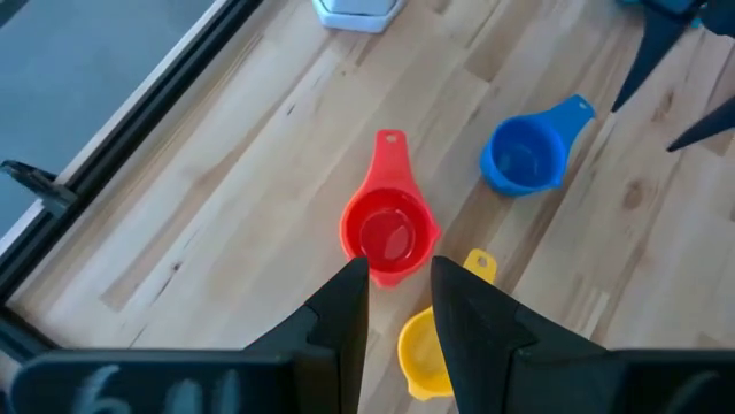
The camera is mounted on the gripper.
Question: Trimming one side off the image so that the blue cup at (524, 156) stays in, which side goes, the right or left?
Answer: left

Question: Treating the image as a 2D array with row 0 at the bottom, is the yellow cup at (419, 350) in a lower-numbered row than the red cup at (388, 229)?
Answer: yes

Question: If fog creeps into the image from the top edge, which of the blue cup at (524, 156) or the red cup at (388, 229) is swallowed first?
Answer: the blue cup

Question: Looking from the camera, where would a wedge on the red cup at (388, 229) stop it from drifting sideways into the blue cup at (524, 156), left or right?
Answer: right

